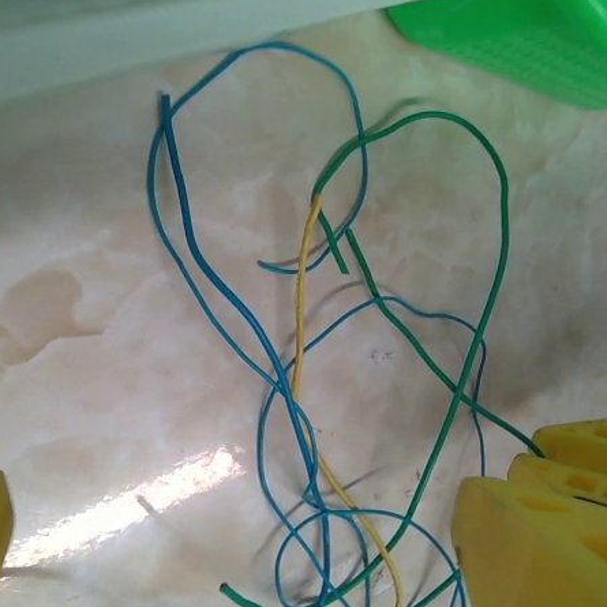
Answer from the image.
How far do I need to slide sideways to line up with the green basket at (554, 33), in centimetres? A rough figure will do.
12 cm right to line up with the green basket at (554, 33).

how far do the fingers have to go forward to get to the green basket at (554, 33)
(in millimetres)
158 mm along the approach axis.

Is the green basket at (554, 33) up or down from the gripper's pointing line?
To aim directly at the green basket at (554, 33), the end effector must shift, in its own frame, up.

